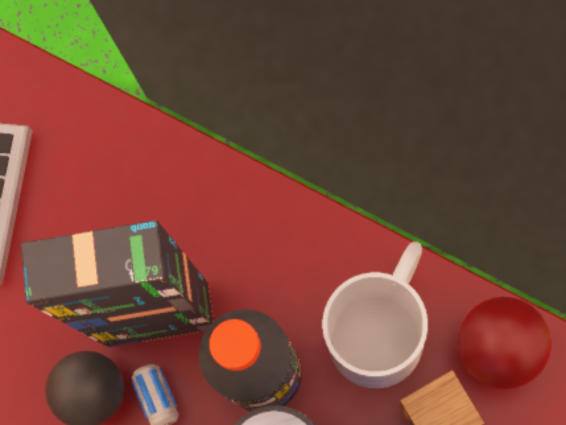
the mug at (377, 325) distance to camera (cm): 74.9
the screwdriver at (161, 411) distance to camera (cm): 72.9
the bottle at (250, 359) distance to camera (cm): 60.4
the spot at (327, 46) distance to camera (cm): 113.6
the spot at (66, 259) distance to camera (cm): 59.8
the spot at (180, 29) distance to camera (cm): 136.1
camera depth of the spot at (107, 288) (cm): 59.1
